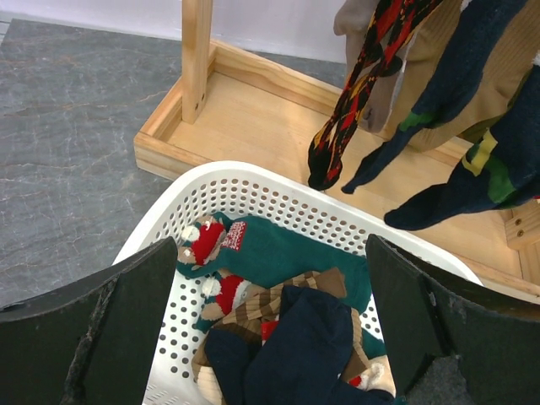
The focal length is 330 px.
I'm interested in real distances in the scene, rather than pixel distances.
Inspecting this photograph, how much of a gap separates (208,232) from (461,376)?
31.1cm

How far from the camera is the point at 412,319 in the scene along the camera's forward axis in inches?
3.98

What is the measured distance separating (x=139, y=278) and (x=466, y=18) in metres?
0.208

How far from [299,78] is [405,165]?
21.9 cm

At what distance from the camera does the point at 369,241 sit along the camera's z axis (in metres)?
0.149

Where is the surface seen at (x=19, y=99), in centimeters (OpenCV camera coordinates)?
(-33.4, -13.6, 42.7)

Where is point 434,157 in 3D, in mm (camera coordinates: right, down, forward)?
(271, -79, 559)

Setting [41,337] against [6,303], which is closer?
[41,337]

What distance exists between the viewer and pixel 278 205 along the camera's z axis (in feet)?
1.231

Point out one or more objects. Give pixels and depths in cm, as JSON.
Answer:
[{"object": "basket", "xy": [278, 181], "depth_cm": 35.0}, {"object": "dark teal sock", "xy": [283, 253], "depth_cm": 37.9}, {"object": "navy sock", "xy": [287, 358], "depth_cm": 29.2}]

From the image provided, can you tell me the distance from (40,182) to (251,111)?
0.294 m

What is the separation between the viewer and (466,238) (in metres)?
0.485

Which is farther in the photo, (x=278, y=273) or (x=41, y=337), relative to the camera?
(x=278, y=273)

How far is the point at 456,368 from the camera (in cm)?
7.7

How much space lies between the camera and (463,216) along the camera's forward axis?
50.8 centimetres

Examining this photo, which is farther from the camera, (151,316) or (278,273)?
(278,273)

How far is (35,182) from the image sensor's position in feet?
1.229

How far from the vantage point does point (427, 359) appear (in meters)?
0.091
